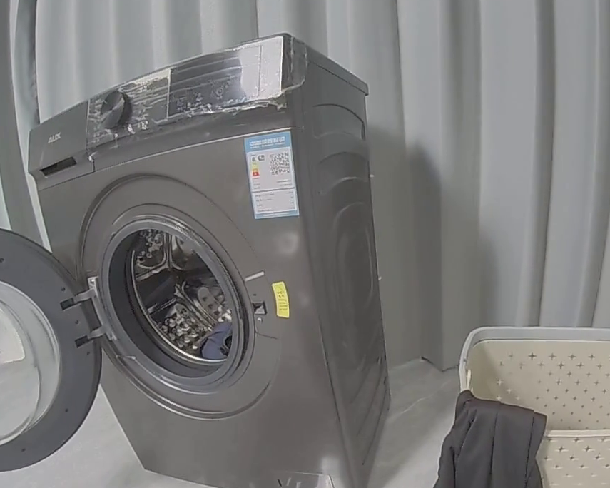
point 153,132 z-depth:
582 mm
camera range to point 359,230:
755 mm
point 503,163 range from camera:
927 mm
